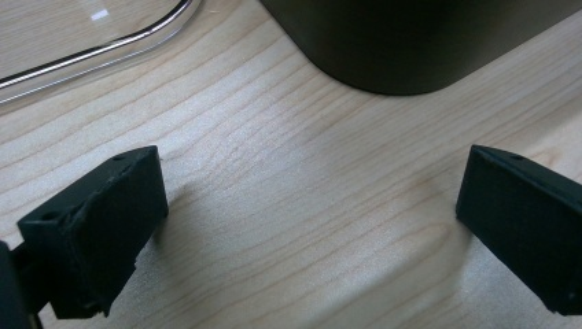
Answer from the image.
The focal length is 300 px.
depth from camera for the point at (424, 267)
It's about 3.6in away.
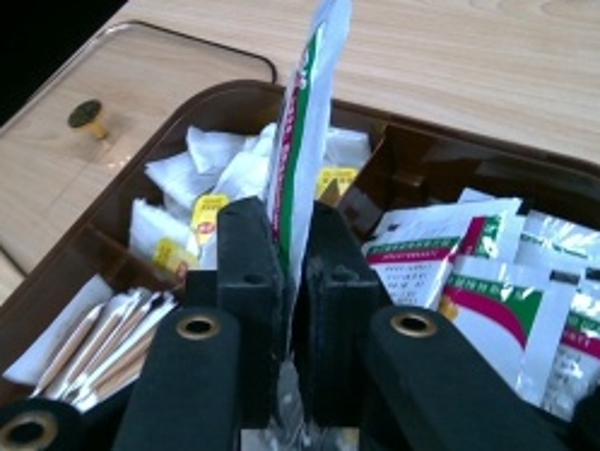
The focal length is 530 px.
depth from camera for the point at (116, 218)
It's about 11.8in away.
